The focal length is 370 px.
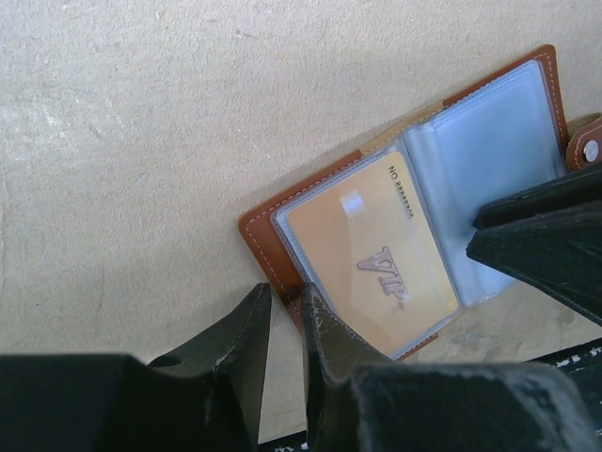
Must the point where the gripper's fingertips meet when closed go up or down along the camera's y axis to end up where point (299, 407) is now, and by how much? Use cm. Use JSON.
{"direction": "down", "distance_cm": 6.4}

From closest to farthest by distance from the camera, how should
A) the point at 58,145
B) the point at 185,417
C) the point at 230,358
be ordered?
the point at 185,417 → the point at 230,358 → the point at 58,145

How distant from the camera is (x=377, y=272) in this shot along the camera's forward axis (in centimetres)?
16.5

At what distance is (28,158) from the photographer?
12.4 centimetres

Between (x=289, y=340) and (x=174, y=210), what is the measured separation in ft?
0.258

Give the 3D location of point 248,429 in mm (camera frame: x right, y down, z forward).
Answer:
(-13, 47, 85)

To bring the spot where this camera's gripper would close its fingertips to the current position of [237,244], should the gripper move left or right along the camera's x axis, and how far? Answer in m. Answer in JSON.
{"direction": "left", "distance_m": 0.020}

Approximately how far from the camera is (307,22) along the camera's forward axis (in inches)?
5.38

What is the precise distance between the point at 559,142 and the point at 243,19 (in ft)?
0.502

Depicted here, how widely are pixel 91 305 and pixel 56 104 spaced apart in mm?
75

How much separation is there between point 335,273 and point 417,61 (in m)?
0.096

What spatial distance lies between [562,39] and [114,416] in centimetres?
21.8

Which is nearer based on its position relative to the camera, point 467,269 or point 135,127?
point 135,127

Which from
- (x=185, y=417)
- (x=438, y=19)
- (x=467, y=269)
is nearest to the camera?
(x=185, y=417)

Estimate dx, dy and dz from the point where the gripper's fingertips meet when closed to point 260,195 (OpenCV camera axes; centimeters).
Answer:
(-1.0, -3.9, 0.1)

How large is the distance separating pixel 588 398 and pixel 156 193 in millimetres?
291

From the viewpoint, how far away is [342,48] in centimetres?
14.3

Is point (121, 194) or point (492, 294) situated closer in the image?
point (121, 194)

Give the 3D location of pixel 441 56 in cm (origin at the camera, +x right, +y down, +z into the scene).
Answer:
(5.8, -7.3, 15.4)

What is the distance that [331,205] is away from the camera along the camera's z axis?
0.152 metres

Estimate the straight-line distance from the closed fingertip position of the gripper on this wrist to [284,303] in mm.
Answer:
16

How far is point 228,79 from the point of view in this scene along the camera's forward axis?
0.442 ft

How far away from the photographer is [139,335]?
151mm

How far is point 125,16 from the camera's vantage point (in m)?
0.121

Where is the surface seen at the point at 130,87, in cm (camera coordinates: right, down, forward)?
(-6.1, -5.0, 12.7)

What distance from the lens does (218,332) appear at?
3.57 inches

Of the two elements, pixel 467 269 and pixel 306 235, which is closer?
pixel 306 235
